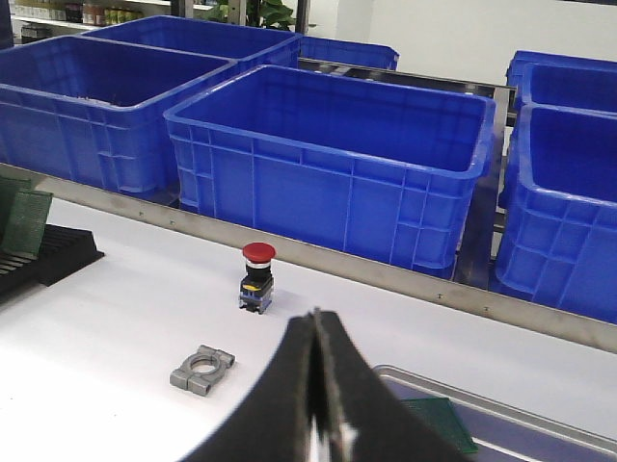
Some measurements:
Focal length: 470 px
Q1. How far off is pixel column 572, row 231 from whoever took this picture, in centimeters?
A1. 49.9 centimeters

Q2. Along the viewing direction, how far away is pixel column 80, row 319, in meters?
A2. 0.504 meters

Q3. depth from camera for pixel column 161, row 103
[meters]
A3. 0.687 meters

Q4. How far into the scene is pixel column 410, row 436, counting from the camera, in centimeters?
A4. 6.7 centimeters

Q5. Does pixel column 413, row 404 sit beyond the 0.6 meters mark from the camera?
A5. no

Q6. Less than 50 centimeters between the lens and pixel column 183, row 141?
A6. no

